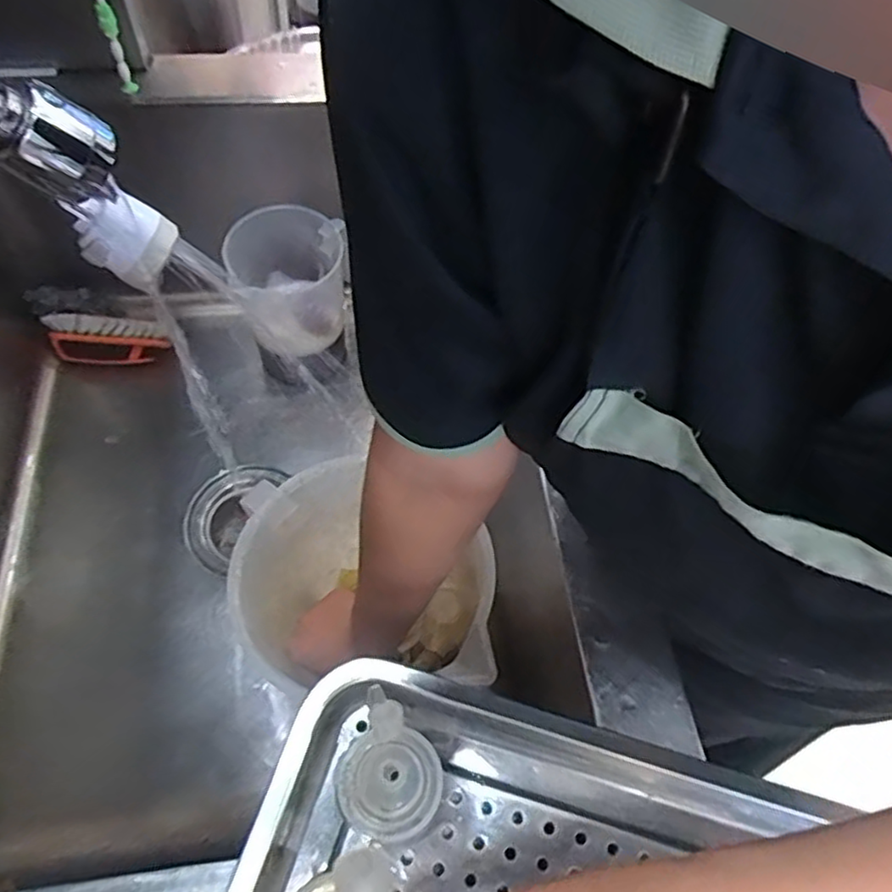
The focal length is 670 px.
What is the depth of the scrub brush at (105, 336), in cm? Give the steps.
Opposite edges: (47, 335), (171, 347)
Actual size parallel to the image plane ≈ 16.6 cm
Size in pixels = √((171 − 47)² + (347 − 335)²) = 125 px
Distance = focal length × actual size ÷ size in pixels = 670 × 16.6 ÷ 125 = 89.0 cm
